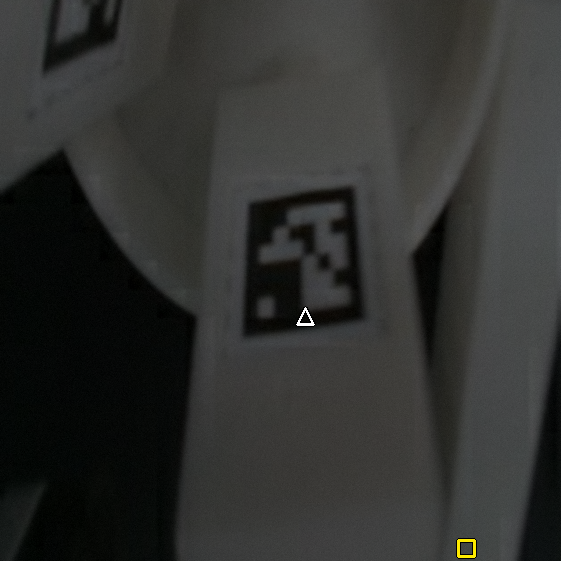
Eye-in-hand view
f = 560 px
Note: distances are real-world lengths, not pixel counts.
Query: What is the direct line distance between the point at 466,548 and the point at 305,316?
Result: 85 mm.
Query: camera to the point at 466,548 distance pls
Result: 152 mm.
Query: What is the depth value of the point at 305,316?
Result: 90 mm.
